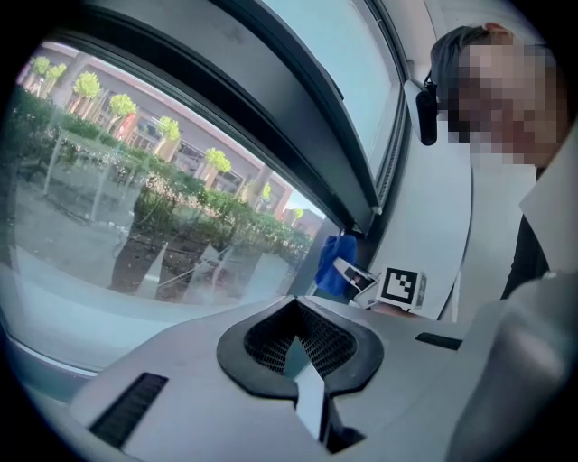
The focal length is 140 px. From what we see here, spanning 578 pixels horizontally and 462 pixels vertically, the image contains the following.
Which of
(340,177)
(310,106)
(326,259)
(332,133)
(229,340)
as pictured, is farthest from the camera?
(326,259)

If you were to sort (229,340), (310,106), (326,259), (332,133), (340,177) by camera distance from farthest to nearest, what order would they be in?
(326,259) > (340,177) > (332,133) > (310,106) > (229,340)

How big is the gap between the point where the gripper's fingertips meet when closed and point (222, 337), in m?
0.071

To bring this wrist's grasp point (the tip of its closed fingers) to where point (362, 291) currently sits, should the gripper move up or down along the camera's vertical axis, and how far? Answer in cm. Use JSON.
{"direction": "down", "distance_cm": 5.6}

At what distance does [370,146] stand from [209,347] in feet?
1.694

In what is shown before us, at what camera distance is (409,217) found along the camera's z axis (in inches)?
13.95

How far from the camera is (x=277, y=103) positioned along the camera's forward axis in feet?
0.350

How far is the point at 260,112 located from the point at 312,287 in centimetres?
46.9

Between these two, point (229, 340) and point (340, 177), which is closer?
point (229, 340)

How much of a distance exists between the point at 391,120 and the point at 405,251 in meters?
0.516

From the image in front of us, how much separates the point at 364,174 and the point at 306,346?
0.906 ft

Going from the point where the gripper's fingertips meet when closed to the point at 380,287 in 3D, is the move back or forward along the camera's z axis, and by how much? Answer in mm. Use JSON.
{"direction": "forward", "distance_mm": 77}

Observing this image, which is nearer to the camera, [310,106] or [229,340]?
[229,340]

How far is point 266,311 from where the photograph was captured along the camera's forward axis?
0.260ft

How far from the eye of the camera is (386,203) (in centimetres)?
38.6

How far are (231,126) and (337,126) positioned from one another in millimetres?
139

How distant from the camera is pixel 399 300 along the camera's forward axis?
162mm

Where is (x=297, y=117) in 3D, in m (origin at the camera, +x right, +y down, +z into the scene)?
(0.006, -0.125, 0.126)

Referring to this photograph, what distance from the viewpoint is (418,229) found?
32.8 centimetres

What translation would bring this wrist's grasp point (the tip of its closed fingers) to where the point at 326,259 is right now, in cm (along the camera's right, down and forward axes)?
(7.3, 1.4, 19.9)

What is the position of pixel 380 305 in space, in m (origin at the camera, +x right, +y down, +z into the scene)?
(0.149, 0.126, 0.188)

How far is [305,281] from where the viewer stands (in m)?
0.454

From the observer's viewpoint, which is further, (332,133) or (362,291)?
(362,291)

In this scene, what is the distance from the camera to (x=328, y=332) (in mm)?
69

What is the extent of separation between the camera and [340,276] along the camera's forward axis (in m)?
0.286

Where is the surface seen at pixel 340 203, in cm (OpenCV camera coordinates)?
(9.2, -5.1, 24.5)

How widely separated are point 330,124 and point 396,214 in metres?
0.383
